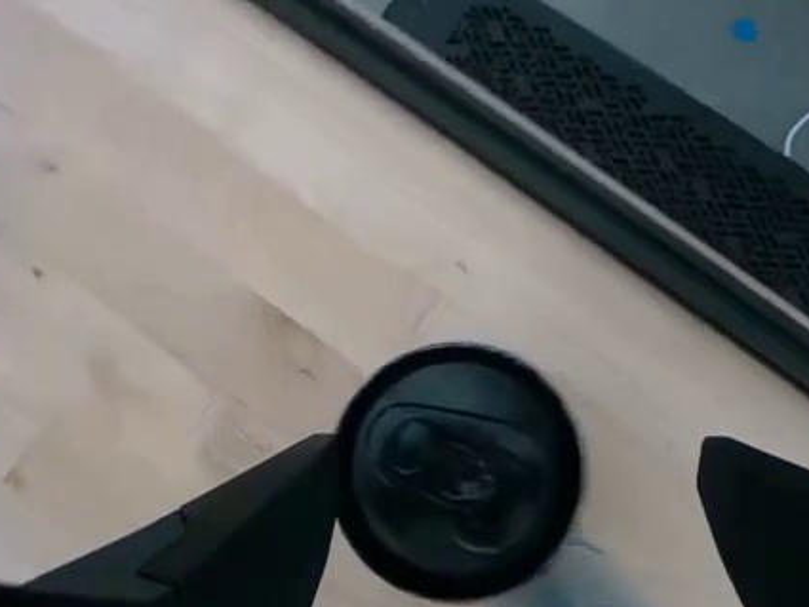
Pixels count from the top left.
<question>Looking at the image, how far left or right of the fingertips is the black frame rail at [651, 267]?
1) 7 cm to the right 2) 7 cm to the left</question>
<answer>1)</answer>
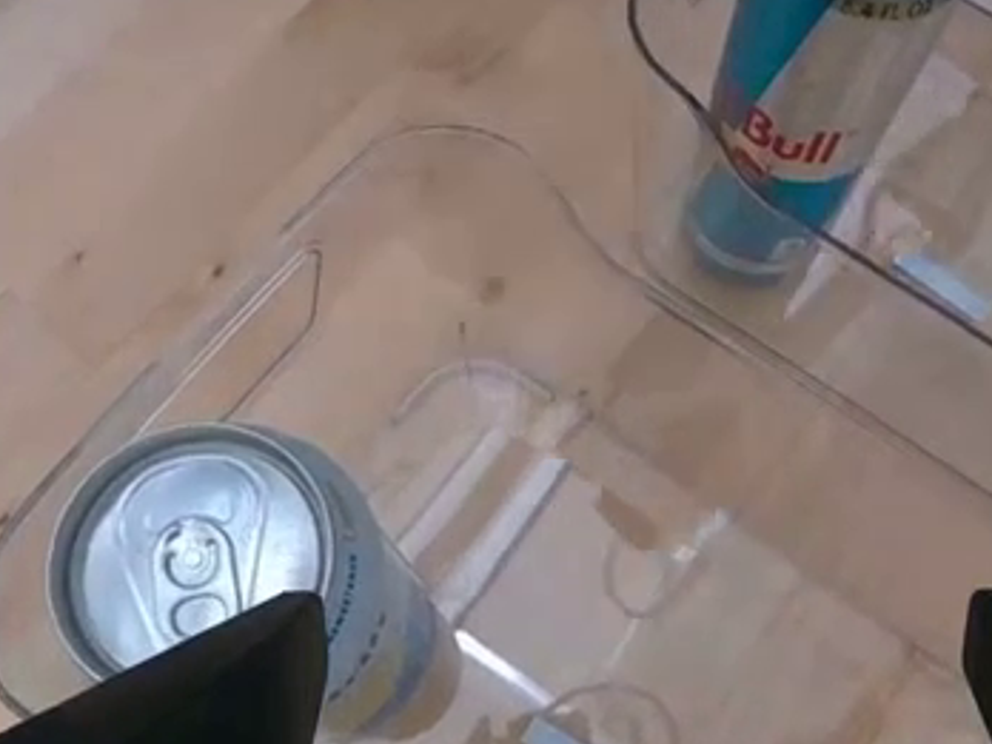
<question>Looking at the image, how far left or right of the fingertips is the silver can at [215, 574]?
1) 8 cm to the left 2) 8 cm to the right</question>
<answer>1)</answer>
